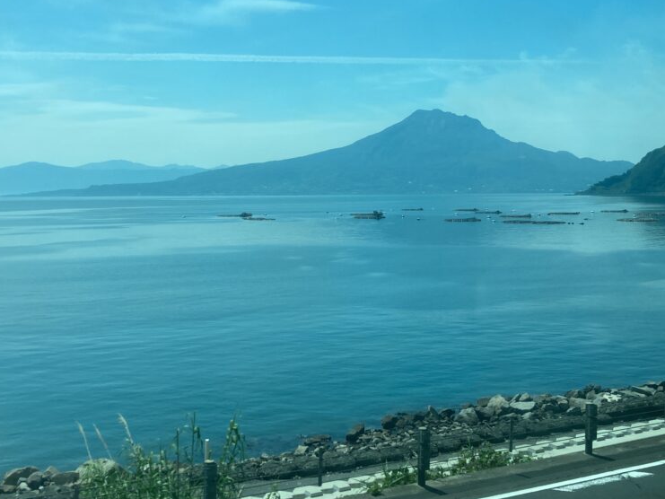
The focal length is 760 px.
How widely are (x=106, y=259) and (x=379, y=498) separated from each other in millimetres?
69340

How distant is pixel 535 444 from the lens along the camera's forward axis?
15248 millimetres

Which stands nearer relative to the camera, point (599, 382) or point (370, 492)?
point (370, 492)

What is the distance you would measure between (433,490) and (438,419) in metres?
12.5

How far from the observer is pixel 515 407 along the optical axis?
21.7 meters

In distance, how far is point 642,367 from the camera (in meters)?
29.3

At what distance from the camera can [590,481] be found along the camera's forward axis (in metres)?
9.66

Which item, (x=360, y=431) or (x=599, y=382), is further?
(x=599, y=382)

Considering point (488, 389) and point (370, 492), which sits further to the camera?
point (488, 389)

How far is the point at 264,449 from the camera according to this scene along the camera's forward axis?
20.5m

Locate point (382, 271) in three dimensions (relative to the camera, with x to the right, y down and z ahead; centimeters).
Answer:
(413, 182, 6278)

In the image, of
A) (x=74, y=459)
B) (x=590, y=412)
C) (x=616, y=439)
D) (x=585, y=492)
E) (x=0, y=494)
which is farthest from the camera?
(x=74, y=459)

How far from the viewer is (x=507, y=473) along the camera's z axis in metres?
10.0

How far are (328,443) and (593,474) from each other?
36.1ft

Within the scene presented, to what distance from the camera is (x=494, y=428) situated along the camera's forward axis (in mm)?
17196

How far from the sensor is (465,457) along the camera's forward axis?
11.0 meters

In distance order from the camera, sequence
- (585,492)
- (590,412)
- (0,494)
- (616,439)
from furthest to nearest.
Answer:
1. (0,494)
2. (616,439)
3. (590,412)
4. (585,492)

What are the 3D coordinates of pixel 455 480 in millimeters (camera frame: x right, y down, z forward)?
(1575, 2963, 9793)

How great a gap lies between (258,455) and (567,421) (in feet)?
31.6

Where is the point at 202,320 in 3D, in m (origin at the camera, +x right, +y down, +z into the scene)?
(-6.93, 3.80, 40.49)

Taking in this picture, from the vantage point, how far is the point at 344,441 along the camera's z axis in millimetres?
20595

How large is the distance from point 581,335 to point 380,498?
28.5 meters

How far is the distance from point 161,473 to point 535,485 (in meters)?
4.70
